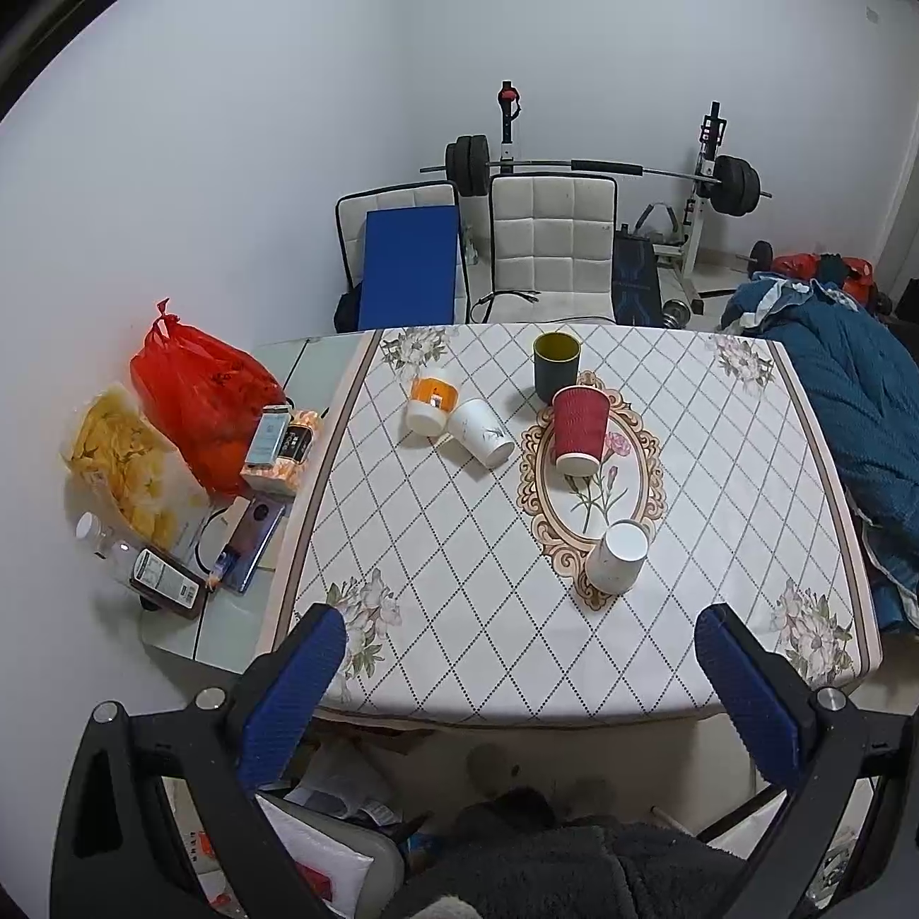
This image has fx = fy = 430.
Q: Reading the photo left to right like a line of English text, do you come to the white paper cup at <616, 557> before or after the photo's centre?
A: after
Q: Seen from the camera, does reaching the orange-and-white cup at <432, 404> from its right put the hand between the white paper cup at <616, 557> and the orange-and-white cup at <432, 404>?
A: yes
